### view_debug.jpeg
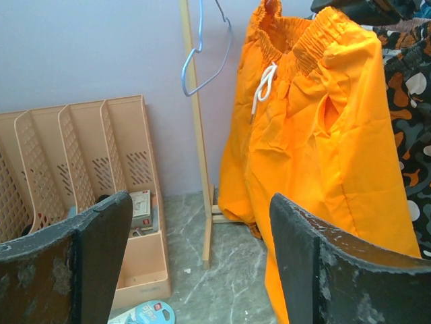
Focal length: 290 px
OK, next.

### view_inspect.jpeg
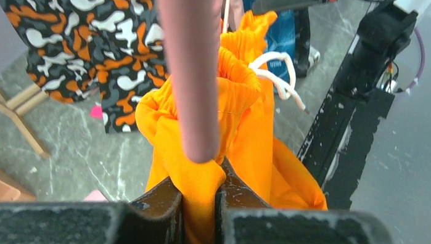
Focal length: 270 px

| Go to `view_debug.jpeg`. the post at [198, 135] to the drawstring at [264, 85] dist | 15cm. |
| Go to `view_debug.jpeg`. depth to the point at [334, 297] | 7cm. |
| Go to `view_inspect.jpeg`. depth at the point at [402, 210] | 44cm. |
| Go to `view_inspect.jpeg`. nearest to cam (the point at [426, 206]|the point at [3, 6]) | The point at [426, 206]. |
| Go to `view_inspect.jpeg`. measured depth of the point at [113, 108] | 56cm. |
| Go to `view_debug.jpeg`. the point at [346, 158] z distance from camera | 32cm. |
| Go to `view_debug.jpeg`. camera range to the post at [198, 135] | 55cm. |
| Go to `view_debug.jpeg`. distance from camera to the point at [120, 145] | 68cm. |
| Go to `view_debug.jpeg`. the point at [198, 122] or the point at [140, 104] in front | The point at [198, 122]. |
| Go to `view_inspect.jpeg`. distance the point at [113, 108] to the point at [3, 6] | 29cm. |
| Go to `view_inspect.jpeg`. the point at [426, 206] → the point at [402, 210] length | 4cm. |
